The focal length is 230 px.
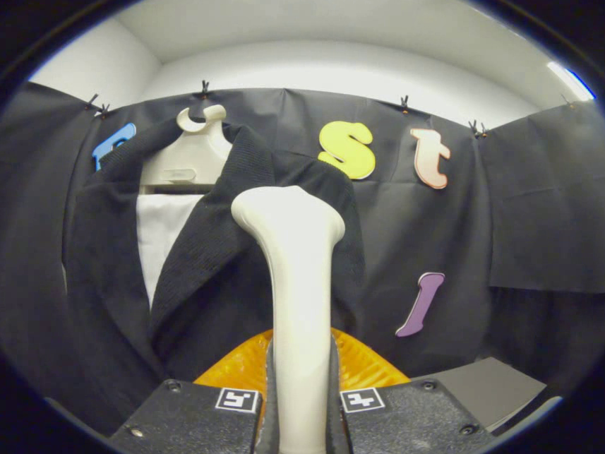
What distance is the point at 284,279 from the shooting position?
123 mm

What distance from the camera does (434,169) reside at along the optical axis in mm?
704

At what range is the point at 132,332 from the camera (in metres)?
0.16

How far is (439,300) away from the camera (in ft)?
2.35

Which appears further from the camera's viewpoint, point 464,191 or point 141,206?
point 464,191

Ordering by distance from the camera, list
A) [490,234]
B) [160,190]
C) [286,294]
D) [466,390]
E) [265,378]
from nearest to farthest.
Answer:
[265,378], [286,294], [160,190], [466,390], [490,234]

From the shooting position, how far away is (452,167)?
0.73m

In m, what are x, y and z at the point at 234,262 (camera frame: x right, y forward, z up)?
(-0.063, 0.205, -0.036)

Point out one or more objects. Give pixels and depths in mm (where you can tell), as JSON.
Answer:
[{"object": "cream hanger", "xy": [195, 147]}, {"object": "pale grey table", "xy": [490, 395]}, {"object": "white shirt", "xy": [162, 232], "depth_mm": 212}, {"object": "garment steamer", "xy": [296, 313], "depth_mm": 112}, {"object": "dark jacket", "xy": [200, 278], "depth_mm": 189}]

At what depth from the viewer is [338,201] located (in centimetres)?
25.1

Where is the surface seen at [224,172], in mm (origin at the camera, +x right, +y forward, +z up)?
(-79, 220, 64)

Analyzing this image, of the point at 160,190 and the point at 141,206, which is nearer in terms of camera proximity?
the point at 141,206

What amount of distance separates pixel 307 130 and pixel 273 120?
123 millimetres

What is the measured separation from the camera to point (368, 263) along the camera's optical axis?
664 mm

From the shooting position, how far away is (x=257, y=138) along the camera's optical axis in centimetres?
25.2

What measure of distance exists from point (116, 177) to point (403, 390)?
306mm

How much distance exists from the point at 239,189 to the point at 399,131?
752 mm

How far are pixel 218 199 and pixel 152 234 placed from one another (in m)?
0.09
